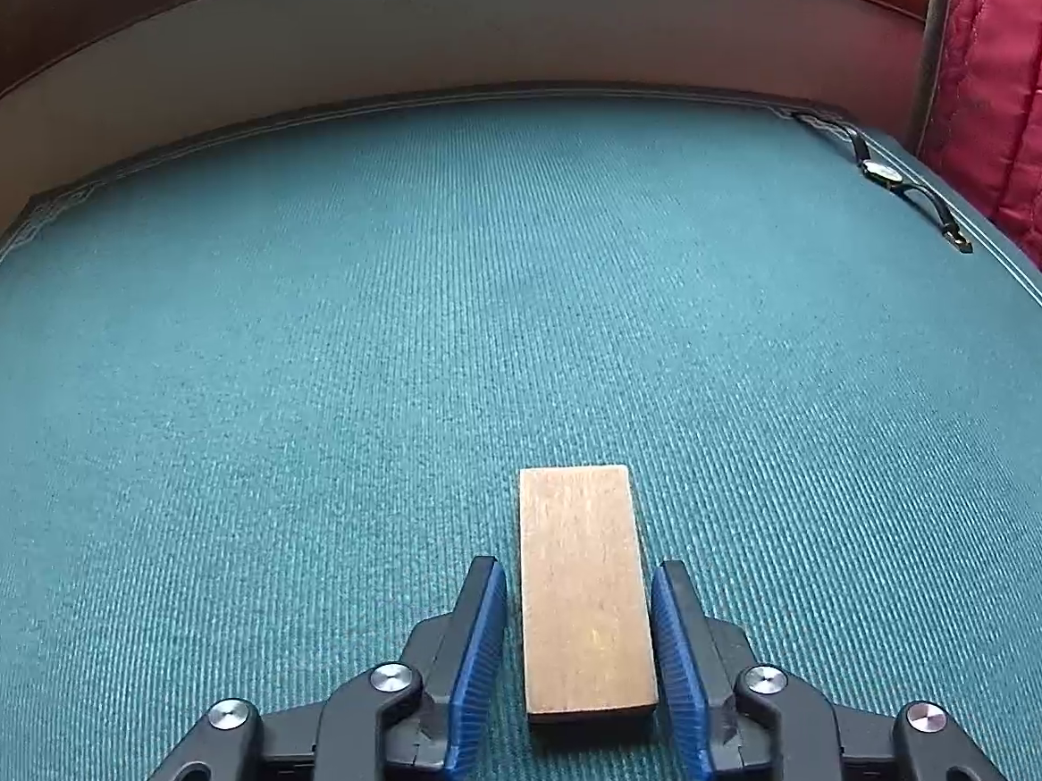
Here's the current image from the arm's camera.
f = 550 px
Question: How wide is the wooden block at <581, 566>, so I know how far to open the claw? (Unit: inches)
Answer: 1 inch.

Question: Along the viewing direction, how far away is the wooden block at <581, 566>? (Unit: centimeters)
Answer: 12 centimeters.

